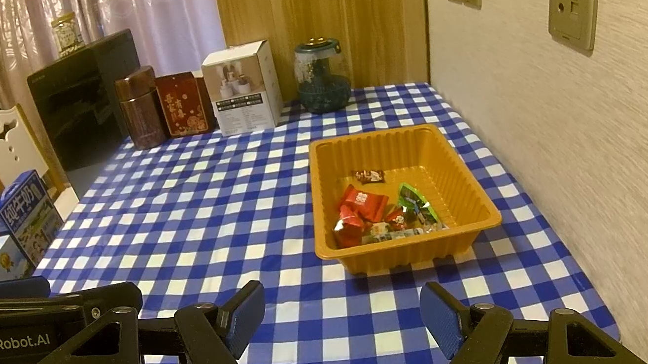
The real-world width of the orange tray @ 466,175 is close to 21.8 centimeters.
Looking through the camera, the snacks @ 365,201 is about 52.0 centimeters away.
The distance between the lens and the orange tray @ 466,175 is 47.3 centimeters.
